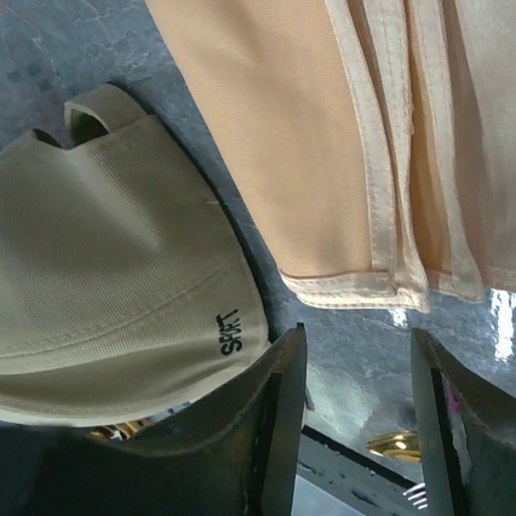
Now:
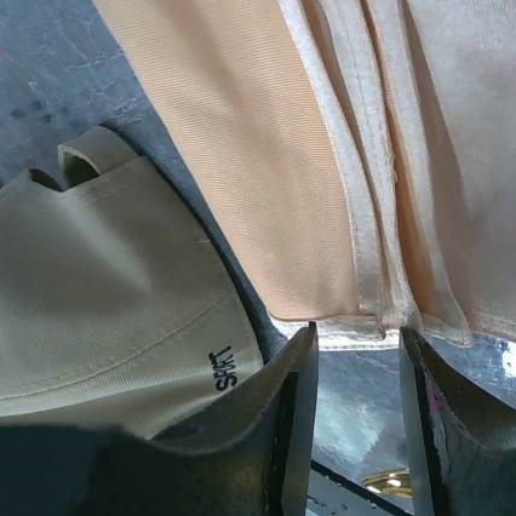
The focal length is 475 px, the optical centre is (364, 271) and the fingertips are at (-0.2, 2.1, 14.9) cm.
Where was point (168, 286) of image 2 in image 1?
[178, 246]
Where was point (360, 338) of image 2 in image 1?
[372, 295]
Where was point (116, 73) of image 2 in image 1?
[128, 26]
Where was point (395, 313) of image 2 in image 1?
[406, 271]
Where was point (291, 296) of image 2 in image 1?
[304, 252]
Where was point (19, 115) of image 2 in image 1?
[21, 75]
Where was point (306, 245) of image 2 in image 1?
[321, 201]
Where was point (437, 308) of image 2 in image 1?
[451, 264]
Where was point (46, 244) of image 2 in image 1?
[54, 201]
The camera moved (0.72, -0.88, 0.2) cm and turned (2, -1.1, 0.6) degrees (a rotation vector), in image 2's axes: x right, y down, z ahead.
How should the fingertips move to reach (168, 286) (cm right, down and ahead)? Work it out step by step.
In image 1: (178, 246)
Lens distortion: small
Without the rotation = (178, 246) rotated by (-2, 1.1, -0.6) degrees = (188, 265)
Disparity in y = 265 − 286 = -21 px
Pixels from centre = 265 − 271 = -6 px
Depth = (focal length × move down − pixels from centre × move ahead) / disparity = (475 × (-0.88) − (-6) × 0.2) / (-21) = (-418 − (-1.2)) / (-21) = -416.8 / (-21) = 19.8 cm
Right of the camera = (x − centre x) × depth / focal length = (168 − 364) × 19.8 / 475 = -8.2 cm
Down from the camera = (y − centre y) × depth / focal length = (286 − 271) × 19.8 / 475 = 0.6 cm
Offset = (right, down, depth) − fingertips = (-8.2, 0.6, 19.8) − (-0.2, 2.1, 14.9) = (-8.0, -1.5, 4.9) cm
Is that point where the fingertips would close? no
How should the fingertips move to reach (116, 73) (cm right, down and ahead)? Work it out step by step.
In image 1: (128, 26)
Lens distortion: small
Without the rotation = (128, 26) rotated by (-2, 1.1, -0.6) degrees = (141, 51)
Disparity in x = 141 − 116 = 25 px
Pixels from centre = 141 − 364 = -223 px
Depth = (focal length × move right − pixels from centre × move ahead) / disparity = (475 × 0.72 − (-223) × 0.2) / 25 = (342 − (-44.6)) / 25 = 386.6 / 25 = 15.5 cm
Right of the camera = (x − centre x) × depth / focal length = (116 − 364) × 15.5 / 475 = -8.1 cm
Down from the camera = (y − centre y) × depth / focal length = (73 − 271) × 15.5 / 475 = -6.5 cm
Offset = (right, down, depth) − fingertips = (-8.1, -6.5, 15.5) − (-0.2, 2.1, 14.9) = (-7.9, -8.6, 0.6) cm
Is that point where the fingertips would close? no
